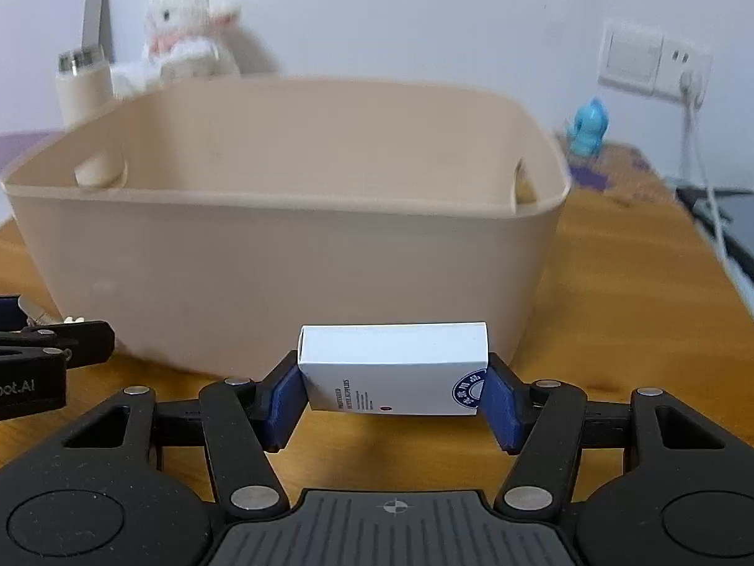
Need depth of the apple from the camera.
I can't tell, because I don't see any apple.
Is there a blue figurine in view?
yep
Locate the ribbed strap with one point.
This photo doesn't show any ribbed strap.
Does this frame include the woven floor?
nope
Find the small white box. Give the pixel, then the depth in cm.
(394, 367), 12.1 centimeters
